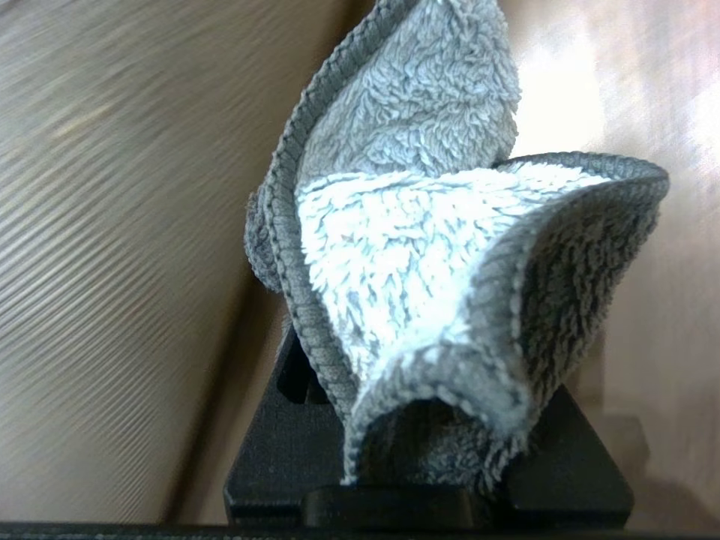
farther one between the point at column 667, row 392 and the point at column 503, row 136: the point at column 667, row 392
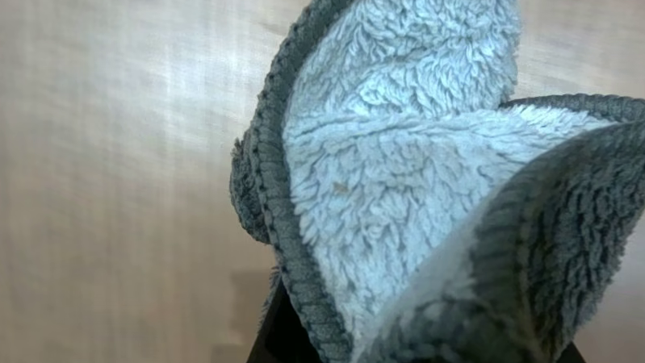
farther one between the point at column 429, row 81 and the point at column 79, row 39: the point at column 79, row 39
